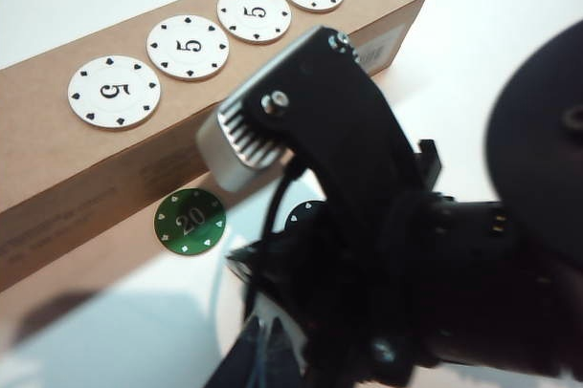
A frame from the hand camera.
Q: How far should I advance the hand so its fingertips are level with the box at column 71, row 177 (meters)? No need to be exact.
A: 0.09 meters
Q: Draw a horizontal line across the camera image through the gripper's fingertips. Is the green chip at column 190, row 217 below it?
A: no
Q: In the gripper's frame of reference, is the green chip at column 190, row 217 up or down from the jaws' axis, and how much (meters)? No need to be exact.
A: down by 0.07 meters
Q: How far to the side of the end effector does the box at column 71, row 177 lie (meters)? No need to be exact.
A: left by 0.09 meters
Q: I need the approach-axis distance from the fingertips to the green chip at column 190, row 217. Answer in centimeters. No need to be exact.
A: 13 centimeters
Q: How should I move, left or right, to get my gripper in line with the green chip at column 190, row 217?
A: left
